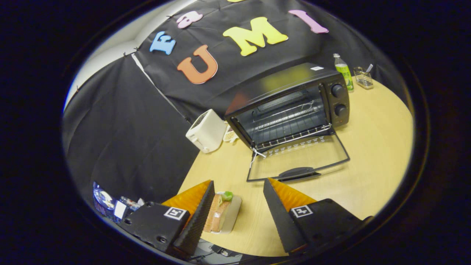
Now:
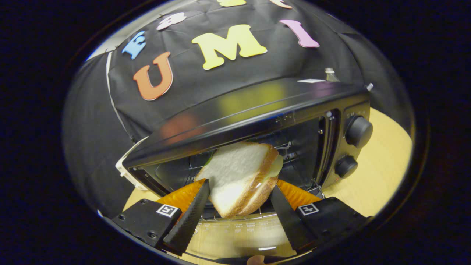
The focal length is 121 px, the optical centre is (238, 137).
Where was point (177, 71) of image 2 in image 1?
[219, 59]
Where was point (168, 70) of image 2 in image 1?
[211, 59]
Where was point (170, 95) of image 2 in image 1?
[218, 78]
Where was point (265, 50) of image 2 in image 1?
[286, 37]
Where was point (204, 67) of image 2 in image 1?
[242, 54]
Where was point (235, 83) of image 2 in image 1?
[270, 65]
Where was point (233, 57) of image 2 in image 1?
[263, 45]
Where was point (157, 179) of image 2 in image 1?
[243, 123]
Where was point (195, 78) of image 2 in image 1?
[237, 63]
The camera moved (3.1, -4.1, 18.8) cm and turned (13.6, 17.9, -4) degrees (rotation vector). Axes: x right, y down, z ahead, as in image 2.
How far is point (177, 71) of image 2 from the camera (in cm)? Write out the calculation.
In image 1: (219, 59)
Lens distortion: too large to triangulate
Depth ≈ 48.6 cm
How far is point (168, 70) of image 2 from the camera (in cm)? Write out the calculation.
In image 1: (211, 59)
Lens distortion: too large to triangulate
Depth ≈ 47.9 cm
